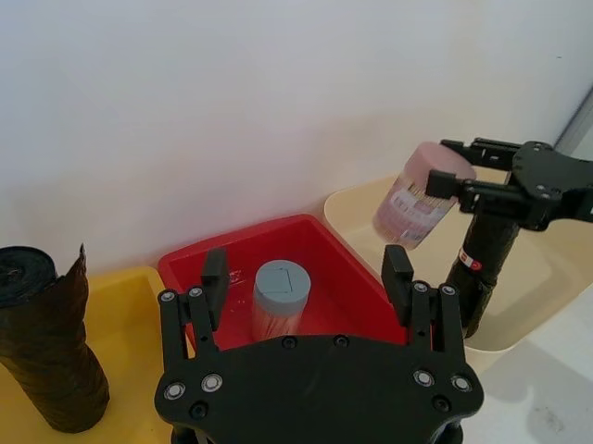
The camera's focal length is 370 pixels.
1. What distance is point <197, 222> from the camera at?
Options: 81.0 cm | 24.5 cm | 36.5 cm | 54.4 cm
36.5 cm
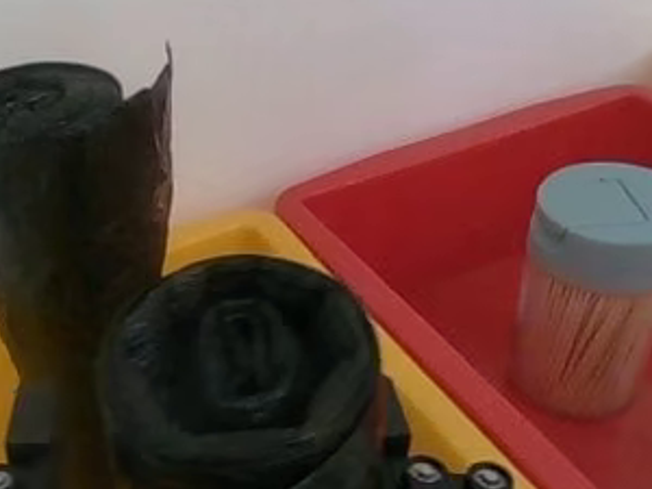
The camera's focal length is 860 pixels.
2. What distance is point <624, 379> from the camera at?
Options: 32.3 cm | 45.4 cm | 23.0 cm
32.3 cm
